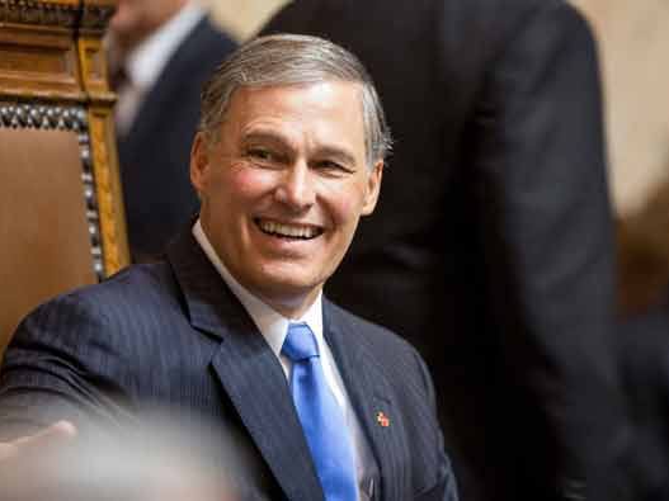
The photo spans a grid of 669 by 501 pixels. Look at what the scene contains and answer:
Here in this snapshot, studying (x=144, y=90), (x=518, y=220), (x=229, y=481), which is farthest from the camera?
(x=144, y=90)

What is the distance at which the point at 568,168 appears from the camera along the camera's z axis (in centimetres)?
593

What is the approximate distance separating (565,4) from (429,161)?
0.49 metres

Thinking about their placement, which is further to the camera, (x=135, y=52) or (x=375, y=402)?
(x=135, y=52)

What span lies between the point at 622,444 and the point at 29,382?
2.79 meters

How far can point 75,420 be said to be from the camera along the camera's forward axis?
136 inches

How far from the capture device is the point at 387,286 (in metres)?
5.84

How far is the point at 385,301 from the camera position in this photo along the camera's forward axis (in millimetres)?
5851

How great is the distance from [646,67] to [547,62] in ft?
22.1

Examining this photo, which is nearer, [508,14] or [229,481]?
[229,481]

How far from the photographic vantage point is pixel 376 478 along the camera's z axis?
152 inches

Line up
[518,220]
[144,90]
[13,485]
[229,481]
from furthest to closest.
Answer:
[144,90], [518,220], [229,481], [13,485]

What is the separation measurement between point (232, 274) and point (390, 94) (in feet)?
6.12

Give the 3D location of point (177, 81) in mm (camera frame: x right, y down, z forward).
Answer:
(-338, -362, 6803)

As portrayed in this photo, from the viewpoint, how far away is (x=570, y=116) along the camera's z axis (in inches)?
233

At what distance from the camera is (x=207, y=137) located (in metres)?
3.96

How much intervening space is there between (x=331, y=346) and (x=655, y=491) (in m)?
3.25

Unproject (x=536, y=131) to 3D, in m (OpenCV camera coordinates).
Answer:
(0.37, -0.22, 5.81)

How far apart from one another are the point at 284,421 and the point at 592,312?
2.39 m

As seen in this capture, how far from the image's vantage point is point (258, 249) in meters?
3.85

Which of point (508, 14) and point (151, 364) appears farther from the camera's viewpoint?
point (508, 14)

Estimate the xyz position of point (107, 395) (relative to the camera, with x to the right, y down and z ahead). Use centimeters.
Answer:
(-26, 16, 357)

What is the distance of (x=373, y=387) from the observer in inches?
159
